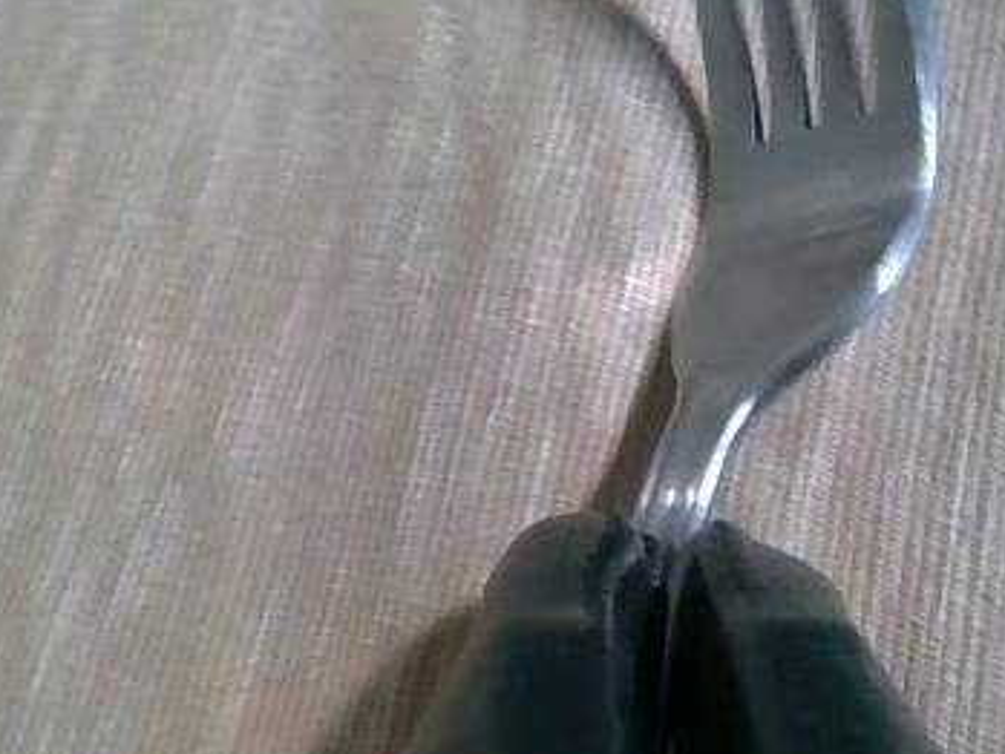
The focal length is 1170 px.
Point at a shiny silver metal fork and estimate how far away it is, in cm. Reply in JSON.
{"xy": [825, 156], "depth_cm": 12.6}
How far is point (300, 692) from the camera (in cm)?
11.7
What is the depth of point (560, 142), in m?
0.133
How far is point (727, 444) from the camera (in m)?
0.118
